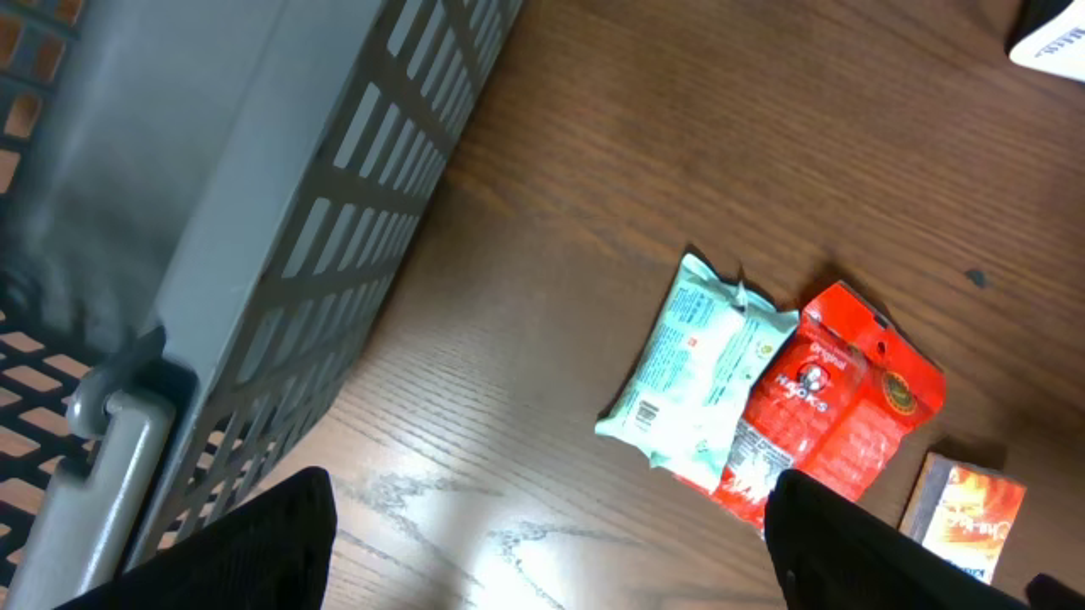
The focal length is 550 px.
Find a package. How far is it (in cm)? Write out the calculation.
Position in the image: (721, 331)
Opposite edges: (651, 465), (743, 288)
Span in pixels = √((743 - 651)² + (465 - 288)²) = 199 px
Real span ≈ 13.0 cm
Depth = focal length · real span / span in pixels = 550 · 13.0 / 199 = 35.9 cm
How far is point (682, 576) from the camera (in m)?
0.387
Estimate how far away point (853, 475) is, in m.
0.344
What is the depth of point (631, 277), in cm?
37.0
